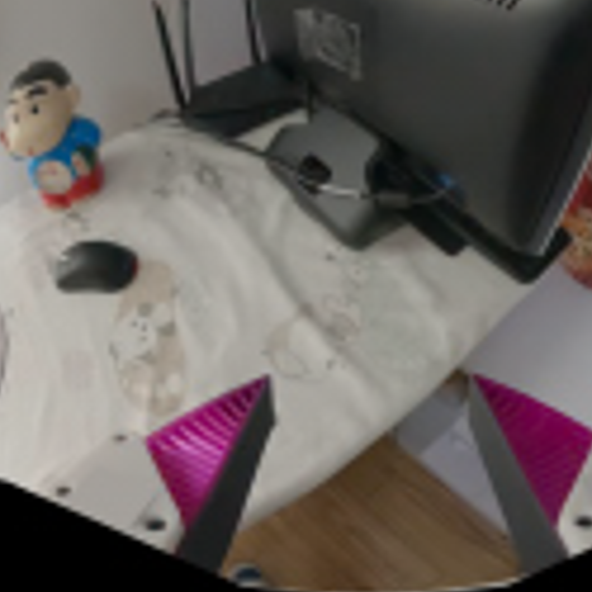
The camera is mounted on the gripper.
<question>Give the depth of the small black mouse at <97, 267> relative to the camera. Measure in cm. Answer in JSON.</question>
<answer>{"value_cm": 48.2}</answer>
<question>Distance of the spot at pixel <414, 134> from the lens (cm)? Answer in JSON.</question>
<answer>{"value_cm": 37.6}</answer>
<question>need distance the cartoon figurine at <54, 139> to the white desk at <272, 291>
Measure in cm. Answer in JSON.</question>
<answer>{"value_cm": 36.3}</answer>
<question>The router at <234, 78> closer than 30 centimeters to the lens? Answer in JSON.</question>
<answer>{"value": false}</answer>
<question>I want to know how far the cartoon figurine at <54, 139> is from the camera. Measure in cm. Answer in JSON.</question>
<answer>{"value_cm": 46.1}</answer>
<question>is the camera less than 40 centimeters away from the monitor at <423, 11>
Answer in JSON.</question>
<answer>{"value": true}</answer>
